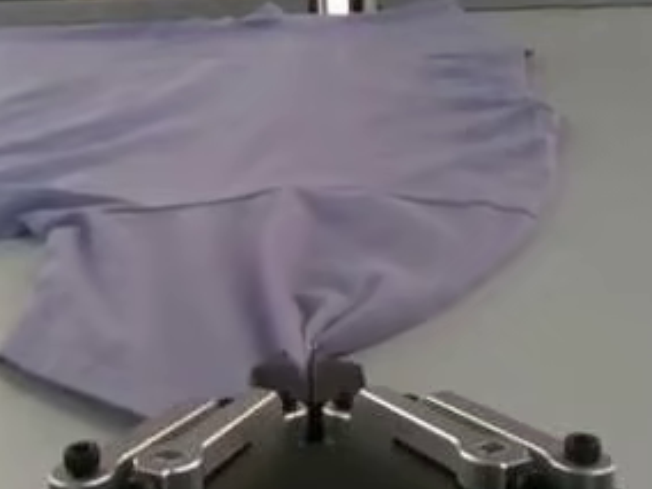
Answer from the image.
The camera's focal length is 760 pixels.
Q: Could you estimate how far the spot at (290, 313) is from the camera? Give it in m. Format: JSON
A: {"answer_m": 0.267}
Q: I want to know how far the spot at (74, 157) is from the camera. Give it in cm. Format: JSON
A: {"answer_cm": 41.7}
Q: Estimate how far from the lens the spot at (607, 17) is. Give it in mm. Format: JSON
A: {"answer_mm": 630}
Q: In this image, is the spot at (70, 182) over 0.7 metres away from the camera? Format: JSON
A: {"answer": false}
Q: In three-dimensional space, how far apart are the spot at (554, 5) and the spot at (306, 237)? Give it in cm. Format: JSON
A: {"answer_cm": 93.7}
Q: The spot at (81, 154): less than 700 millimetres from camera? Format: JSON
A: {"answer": true}
